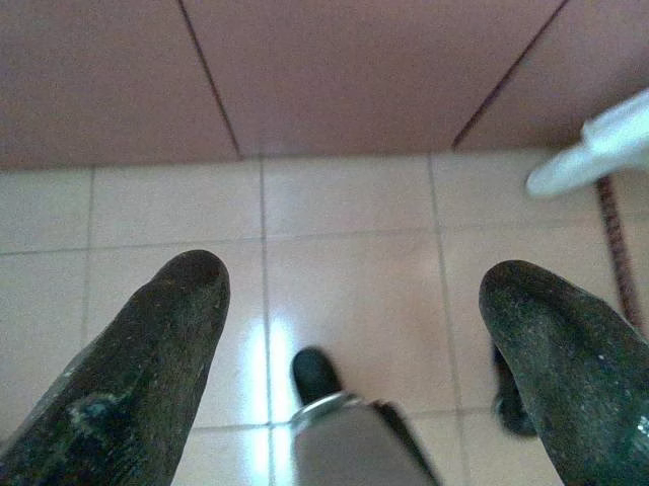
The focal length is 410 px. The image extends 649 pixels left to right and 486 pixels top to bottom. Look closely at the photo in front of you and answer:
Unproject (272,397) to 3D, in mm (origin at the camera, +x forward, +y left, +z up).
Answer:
(640, 88, -249)

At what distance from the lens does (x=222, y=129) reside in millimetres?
564

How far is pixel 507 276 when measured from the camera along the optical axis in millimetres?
91

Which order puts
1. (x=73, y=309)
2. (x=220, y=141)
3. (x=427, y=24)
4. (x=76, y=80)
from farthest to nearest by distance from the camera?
(x=73, y=309)
(x=220, y=141)
(x=76, y=80)
(x=427, y=24)

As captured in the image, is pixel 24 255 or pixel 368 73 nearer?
pixel 368 73

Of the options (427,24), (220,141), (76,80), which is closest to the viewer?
(427,24)

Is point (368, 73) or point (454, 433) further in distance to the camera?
point (454, 433)

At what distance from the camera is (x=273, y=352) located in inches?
25.69

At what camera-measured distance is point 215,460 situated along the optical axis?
62.5 centimetres

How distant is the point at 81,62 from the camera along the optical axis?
16.21 inches

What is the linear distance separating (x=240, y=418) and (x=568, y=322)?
0.65 metres

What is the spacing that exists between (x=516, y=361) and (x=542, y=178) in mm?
684

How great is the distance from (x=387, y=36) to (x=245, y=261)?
41.1cm

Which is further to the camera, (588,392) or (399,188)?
(399,188)

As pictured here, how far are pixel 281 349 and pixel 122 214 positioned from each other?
0.35 meters

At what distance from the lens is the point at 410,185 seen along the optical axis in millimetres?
701

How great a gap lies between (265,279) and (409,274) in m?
0.24

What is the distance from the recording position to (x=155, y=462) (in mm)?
65

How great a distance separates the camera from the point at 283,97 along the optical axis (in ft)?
1.64

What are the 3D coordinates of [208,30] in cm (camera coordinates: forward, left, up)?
(38.3, 11.3, 19.7)

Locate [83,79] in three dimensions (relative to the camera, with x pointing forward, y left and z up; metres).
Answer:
(0.438, 0.264, 0.173)

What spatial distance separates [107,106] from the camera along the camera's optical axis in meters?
0.49

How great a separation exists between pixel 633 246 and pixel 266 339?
25.30 inches
